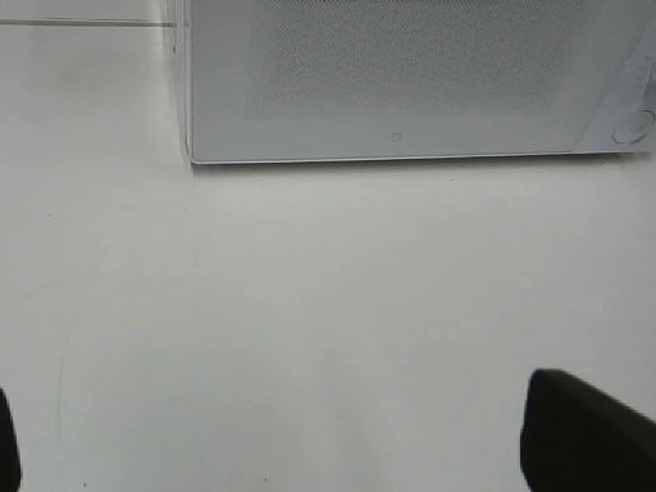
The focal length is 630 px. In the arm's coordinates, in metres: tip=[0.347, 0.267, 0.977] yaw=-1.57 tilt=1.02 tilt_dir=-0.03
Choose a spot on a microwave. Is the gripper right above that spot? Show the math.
Microwave: pixel (283, 80)
Going straight down, the gripper lands: below the picture
Gap right in the picture ≈ 0.022 m
Gap up in the picture ≈ 0.355 m
Picture right, in the arm's axes = (cos(yaw), sin(yaw)) = (cos(-1.57), sin(-1.57)) = (0.001, -1.000)
Picture up, in the arm's axes = (-sin(yaw), cos(yaw)) = (1.000, 0.001)
Move = gap right * picture right + gap up * picture up = 0.022 * (0.001, -1.000) + 0.355 * (1.000, 0.001) = (0.355, -0.022) m
New position = tip + move = (0.347, 0.267) + (0.355, -0.022) = (0.702, 0.245) m
Distance to move = sqrt(0.355^2 + (-0.022)^2) = 0.356 m
Lined up (within 0.02 m)? 0.356 >= 0.02, so no
